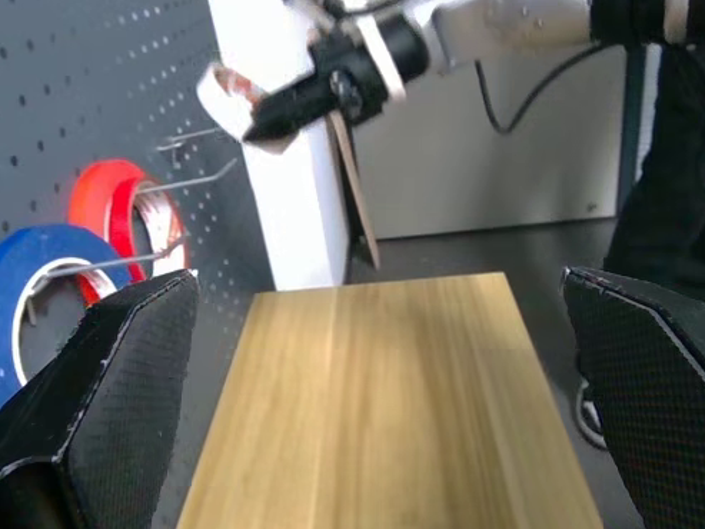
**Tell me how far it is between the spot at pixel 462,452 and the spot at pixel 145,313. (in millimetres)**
365

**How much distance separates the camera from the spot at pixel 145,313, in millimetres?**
80

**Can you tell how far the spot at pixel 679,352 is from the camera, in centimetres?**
7.3

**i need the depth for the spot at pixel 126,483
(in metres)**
0.071

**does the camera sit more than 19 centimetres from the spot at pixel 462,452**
Yes

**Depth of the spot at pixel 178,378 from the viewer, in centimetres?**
9.3

